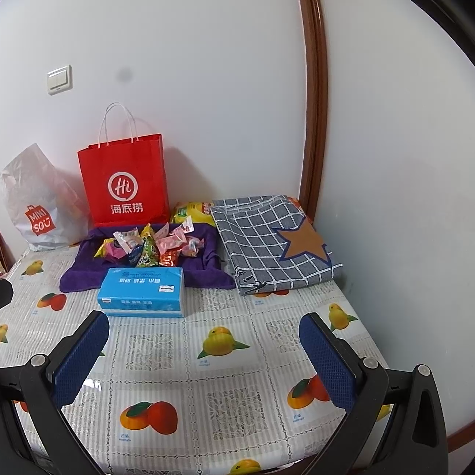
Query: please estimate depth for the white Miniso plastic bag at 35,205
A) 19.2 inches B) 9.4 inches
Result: A
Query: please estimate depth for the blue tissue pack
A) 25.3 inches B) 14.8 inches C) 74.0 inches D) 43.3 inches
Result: B
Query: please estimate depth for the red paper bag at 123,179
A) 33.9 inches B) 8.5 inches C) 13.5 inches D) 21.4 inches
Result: D
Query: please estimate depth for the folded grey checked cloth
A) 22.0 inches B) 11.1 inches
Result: A
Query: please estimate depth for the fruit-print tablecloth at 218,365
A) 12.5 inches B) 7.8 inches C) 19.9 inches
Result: A
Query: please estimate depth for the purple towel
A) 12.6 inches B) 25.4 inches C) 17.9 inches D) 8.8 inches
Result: C
